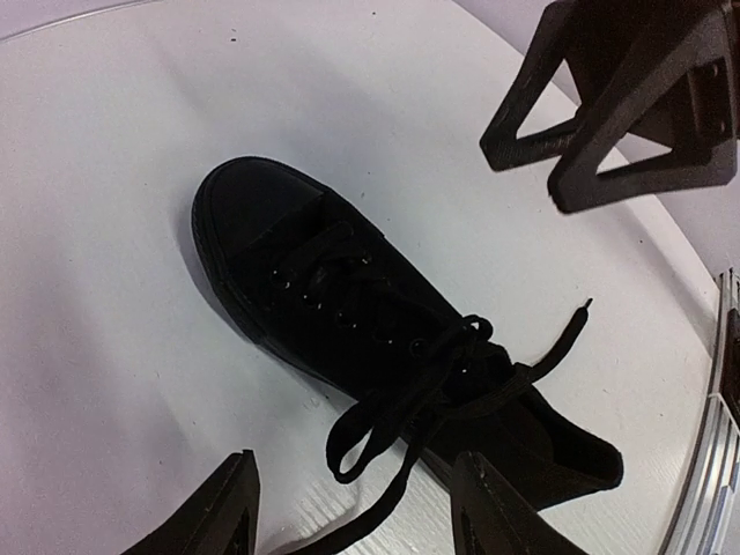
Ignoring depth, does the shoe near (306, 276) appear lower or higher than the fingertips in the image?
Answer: higher
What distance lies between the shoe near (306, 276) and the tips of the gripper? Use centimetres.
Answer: 9.1 centimetres
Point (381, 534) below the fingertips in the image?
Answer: yes
